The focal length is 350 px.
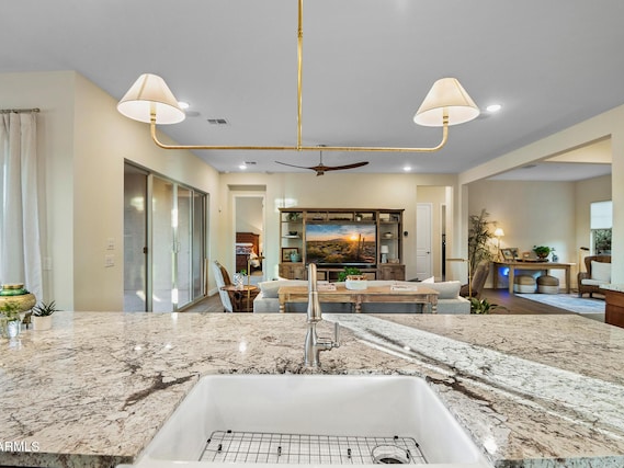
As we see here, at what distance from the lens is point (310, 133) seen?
4.70 m

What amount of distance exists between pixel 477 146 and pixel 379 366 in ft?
16.8

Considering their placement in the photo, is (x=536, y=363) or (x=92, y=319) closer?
(x=536, y=363)

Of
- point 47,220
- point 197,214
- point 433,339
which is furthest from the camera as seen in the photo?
point 197,214

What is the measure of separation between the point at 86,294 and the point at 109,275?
358 mm

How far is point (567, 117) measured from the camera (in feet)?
13.1

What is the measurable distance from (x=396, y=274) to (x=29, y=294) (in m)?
6.66

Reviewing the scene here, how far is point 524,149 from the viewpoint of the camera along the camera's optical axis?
5.29m

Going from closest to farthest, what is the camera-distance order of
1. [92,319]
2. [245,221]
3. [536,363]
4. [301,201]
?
[536,363] → [92,319] → [301,201] → [245,221]

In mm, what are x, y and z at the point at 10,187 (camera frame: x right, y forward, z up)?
(-2487, 2857, 380)

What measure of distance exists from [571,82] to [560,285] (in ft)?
22.2

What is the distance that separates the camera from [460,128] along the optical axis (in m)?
4.44

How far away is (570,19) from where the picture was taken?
220 cm

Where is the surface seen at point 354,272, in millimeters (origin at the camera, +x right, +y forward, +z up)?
(599, 4864, -538)

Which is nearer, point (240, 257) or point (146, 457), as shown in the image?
point (146, 457)

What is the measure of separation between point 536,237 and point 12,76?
9760mm

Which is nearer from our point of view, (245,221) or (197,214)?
(197,214)

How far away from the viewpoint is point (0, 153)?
288cm

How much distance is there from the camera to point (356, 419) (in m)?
1.07

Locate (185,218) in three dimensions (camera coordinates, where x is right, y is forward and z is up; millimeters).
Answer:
(-2137, 5875, 260)

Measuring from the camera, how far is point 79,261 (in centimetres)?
304

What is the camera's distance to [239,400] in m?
1.07

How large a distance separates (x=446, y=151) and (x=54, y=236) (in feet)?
17.6
